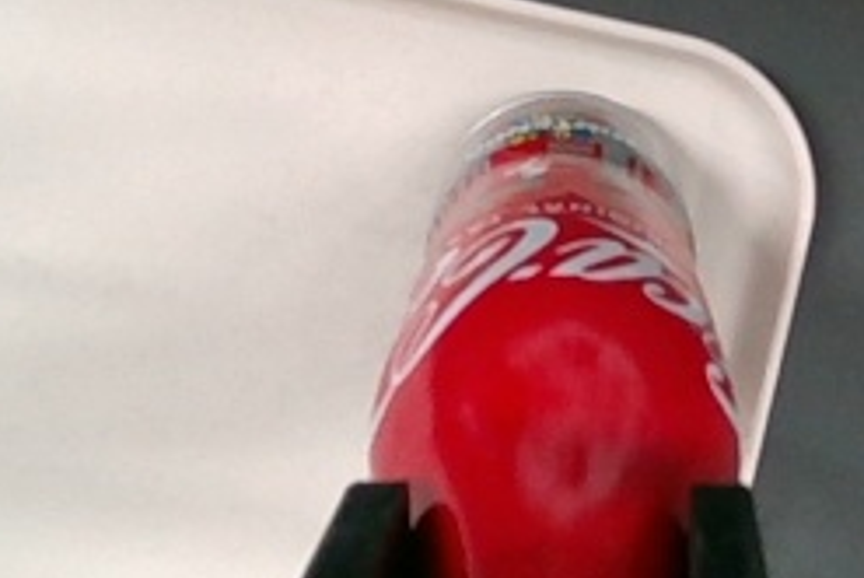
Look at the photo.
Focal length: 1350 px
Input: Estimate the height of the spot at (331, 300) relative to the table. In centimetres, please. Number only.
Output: 0.0
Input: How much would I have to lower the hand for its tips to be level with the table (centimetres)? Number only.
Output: 13.1
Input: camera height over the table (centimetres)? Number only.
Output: 28.3
